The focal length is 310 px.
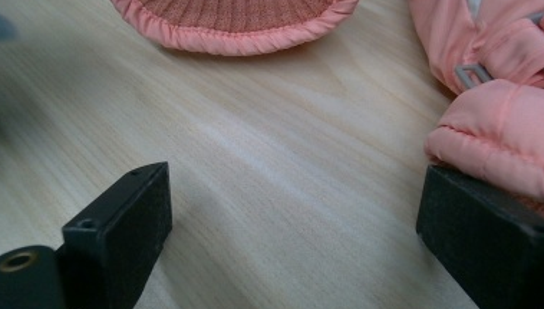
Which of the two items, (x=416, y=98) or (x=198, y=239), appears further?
(x=416, y=98)

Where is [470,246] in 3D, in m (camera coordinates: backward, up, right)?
(-0.071, -0.021, 0.045)

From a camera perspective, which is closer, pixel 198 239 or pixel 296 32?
pixel 198 239

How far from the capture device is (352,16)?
153 millimetres

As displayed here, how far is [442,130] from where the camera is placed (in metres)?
0.095

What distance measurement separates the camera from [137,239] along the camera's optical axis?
0.069 metres

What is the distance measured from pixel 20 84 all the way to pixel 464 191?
0.168 m

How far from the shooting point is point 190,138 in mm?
118

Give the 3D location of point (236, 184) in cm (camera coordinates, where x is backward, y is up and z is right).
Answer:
(-11.0, -1.1, -1.3)

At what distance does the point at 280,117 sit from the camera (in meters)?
0.124

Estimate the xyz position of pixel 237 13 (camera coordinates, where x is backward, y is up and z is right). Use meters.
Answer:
(-0.122, 0.055, -0.014)

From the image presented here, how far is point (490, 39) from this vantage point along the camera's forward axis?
10.0cm

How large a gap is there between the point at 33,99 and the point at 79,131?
0.095ft

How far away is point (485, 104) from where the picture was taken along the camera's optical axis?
86 millimetres

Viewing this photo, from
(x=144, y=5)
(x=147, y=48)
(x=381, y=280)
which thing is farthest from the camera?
(x=147, y=48)

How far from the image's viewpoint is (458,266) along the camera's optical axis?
7.5 centimetres

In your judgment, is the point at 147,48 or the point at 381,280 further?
the point at 147,48

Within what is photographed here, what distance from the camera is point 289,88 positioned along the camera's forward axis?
0.429 feet

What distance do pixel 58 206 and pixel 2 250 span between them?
20 mm

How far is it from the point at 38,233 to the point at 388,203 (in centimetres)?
11.8

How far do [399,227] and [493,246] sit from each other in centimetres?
3.8

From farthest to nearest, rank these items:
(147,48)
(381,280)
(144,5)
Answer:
(147,48) > (144,5) > (381,280)

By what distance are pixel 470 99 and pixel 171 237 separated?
0.099 m
